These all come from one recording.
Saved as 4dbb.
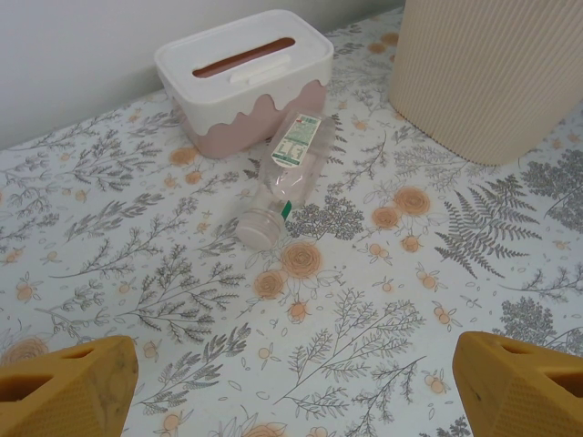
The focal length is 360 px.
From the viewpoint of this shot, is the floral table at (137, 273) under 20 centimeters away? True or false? false
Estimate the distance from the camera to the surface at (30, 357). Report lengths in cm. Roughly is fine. 31 centimeters
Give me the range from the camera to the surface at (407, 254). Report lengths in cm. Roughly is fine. 37 centimeters
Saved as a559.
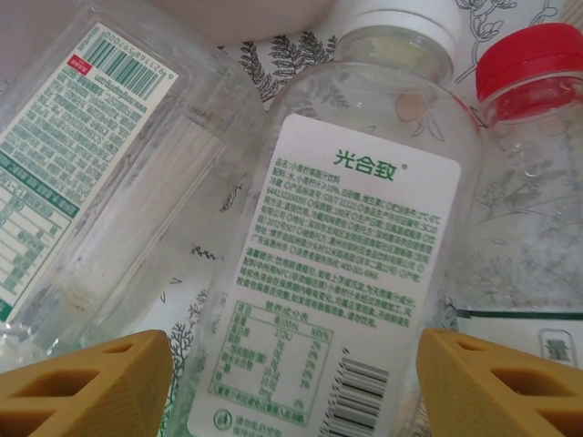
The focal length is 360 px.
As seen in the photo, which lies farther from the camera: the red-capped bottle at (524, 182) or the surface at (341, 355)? the red-capped bottle at (524, 182)
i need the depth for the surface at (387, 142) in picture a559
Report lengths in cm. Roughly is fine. 10 centimeters
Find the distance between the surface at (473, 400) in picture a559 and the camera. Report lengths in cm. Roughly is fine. 7 centimeters
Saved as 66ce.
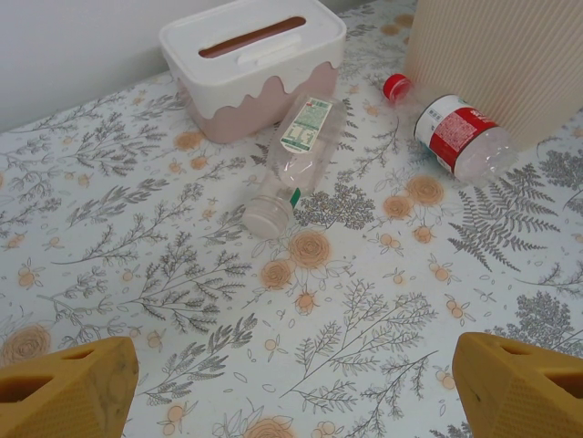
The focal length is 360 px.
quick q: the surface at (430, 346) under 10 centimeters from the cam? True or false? false
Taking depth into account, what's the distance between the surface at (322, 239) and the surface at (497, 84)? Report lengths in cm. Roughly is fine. 24 centimeters
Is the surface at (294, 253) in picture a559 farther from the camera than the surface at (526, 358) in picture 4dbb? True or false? true
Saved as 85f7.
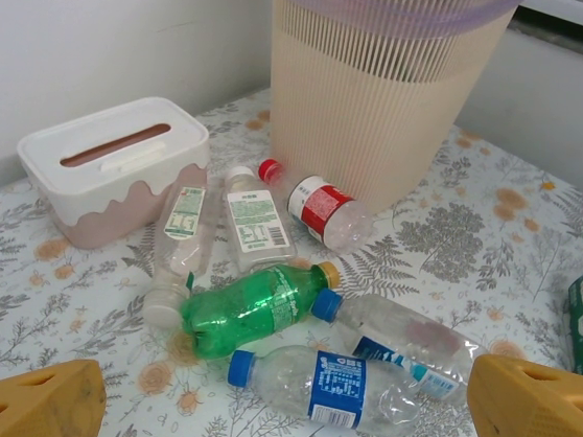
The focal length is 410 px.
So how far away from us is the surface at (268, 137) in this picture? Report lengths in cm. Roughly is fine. 66 centimeters
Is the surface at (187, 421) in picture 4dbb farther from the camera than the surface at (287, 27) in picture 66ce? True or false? false
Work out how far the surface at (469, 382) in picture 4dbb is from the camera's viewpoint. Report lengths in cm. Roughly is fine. 9 centimeters
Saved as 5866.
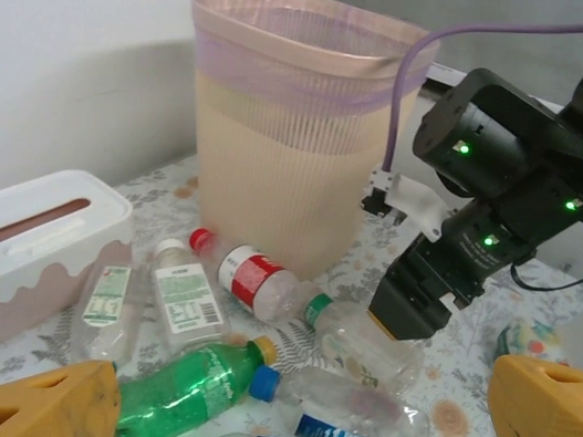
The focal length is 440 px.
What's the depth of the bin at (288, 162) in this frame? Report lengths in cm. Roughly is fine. 46 centimeters
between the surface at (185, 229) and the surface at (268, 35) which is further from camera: the surface at (185, 229)
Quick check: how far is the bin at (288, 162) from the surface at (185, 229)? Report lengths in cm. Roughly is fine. 23 centimeters
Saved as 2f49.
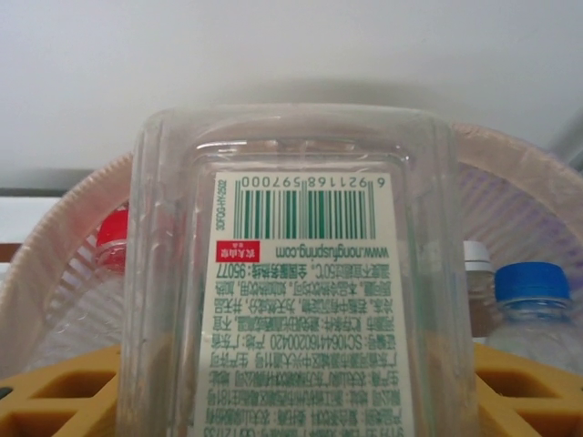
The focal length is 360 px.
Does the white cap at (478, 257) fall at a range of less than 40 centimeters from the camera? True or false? true
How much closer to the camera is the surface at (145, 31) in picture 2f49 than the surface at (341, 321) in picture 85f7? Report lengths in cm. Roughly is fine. 9 centimeters
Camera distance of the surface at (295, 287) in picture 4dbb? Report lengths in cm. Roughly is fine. 35 centimeters
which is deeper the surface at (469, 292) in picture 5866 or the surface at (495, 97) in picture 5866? the surface at (469, 292) in picture 5866
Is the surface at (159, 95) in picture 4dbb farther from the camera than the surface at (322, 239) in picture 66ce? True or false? true
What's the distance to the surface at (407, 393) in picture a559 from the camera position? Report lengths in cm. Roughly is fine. 10 centimeters
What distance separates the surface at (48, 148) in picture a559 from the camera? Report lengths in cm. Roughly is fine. 8 centimeters
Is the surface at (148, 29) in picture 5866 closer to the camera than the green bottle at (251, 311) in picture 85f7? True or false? false
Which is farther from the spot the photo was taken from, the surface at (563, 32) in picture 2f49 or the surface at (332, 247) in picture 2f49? the surface at (563, 32) in picture 2f49
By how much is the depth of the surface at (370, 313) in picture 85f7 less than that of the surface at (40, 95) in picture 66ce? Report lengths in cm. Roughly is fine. 9 centimeters
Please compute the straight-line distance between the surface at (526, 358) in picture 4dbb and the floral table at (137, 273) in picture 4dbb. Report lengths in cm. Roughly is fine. 35 centimeters
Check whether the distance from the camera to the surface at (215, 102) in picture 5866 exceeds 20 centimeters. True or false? true
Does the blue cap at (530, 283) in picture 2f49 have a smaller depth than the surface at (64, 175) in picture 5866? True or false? true
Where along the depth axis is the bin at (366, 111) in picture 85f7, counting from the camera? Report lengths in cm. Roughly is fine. 44 centimeters
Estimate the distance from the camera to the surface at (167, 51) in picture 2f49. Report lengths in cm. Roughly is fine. 33 centimeters
